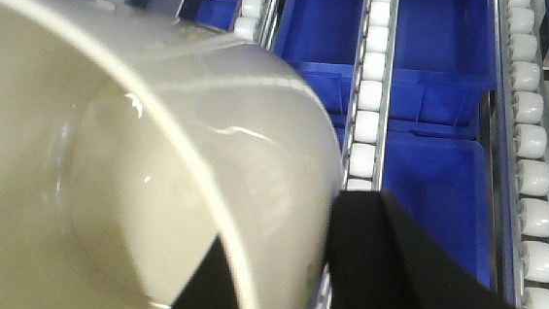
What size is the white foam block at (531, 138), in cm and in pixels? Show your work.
Physical size ~ 3.1 cm
Endpoints: (531, 124), (531, 158)
Size in pixels = 158 - 124 = 34 px
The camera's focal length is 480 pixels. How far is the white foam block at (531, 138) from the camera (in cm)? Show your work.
Depth = focal length * physical size / size in pixels = 480 * 3.1 / 34 = 43.8 cm
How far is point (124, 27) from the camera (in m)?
0.086
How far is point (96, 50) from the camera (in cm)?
7.2
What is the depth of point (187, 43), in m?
0.096
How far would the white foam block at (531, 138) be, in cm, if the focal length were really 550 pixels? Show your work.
Depth = focal length * physical size / size in pixels = 550 * 3.1 / 34 = 50.1 cm
